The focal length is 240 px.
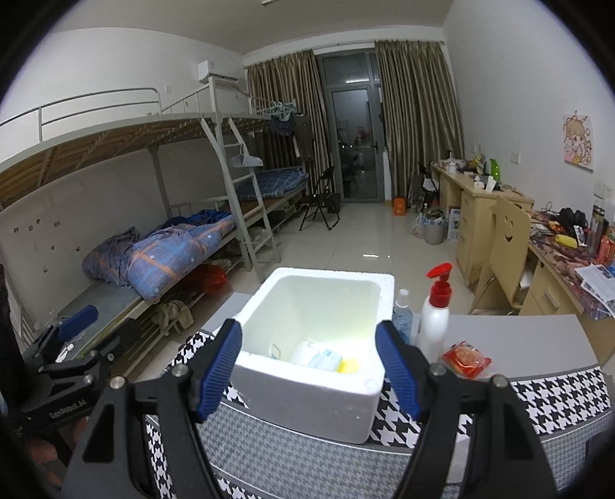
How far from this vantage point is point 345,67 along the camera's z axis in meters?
2.81

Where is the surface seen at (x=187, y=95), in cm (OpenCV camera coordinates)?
(-110.5, -152.1, 154.1)

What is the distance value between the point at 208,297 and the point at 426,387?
2080mm

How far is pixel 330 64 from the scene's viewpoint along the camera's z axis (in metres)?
2.83

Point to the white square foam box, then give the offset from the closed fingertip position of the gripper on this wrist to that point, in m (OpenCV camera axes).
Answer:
[308,403], offset (-0.001, 0.102, 0.071)

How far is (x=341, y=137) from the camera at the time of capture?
11.367 feet

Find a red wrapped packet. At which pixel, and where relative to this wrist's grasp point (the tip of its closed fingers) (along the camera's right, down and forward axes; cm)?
(466,359), offset (25.8, 12.4, 16.8)

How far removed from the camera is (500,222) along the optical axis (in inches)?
34.65

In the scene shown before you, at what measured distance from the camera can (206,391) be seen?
7.1 cm

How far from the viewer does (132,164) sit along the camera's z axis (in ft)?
5.75

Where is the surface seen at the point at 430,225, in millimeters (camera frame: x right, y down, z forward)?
(1259, -368, 2183)

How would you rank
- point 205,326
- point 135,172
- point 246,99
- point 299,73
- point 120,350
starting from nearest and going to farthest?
point 120,350 → point 205,326 → point 135,172 → point 299,73 → point 246,99

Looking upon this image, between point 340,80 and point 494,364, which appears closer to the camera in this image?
point 494,364

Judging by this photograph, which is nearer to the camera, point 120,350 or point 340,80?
point 120,350

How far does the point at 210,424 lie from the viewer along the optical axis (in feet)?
0.92

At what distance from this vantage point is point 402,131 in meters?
2.92

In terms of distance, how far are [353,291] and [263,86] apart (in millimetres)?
4257

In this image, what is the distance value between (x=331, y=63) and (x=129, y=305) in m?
4.15

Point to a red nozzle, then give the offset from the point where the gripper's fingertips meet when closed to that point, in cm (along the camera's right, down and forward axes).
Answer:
(440, 294), offset (15.7, 0.3, 11.9)

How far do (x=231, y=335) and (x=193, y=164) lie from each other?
10.205ft
